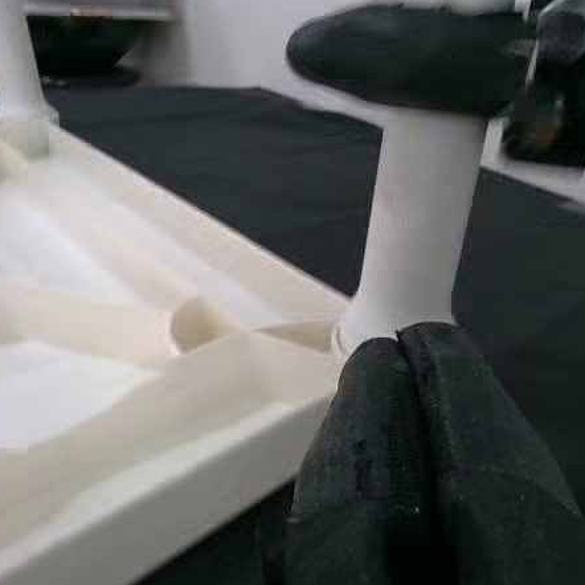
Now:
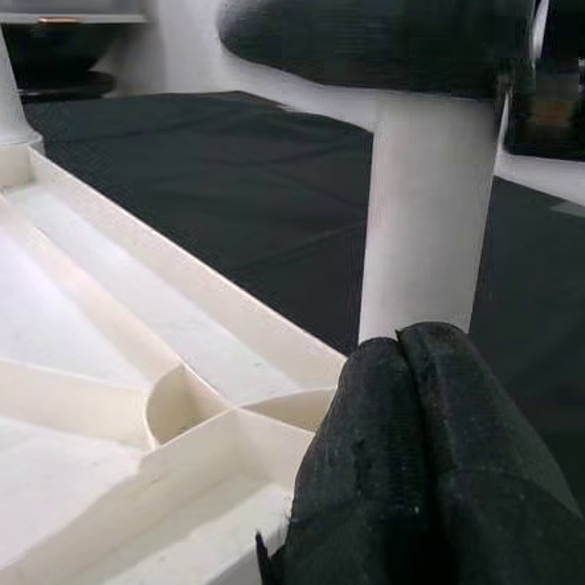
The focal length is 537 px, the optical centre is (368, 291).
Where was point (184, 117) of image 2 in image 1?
[205, 109]
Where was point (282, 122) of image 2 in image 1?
[299, 118]
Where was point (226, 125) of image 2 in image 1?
[245, 118]
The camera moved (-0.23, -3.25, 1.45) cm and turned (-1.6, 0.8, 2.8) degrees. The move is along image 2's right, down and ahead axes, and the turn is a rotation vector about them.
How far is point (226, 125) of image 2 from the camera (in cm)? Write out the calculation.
Match in image 1: (245, 118)
Lens distortion: small
Corrected for the turn = (245, 118) rotated by (1.6, -0.8, -2.8) degrees = (227, 107)
Parallax in y = 107 - 125 = -18 px
Pixels from centre = 107 - 291 = -184 px
Depth = (focal length * move down - pixels from centre * move ahead) / parallax = (537 * (-3.25) - (-184) * 1.45) / (-18) = (-1745.25 - (-266.8)) / (-18) = -1478.45 / (-18) = 82.1 cm
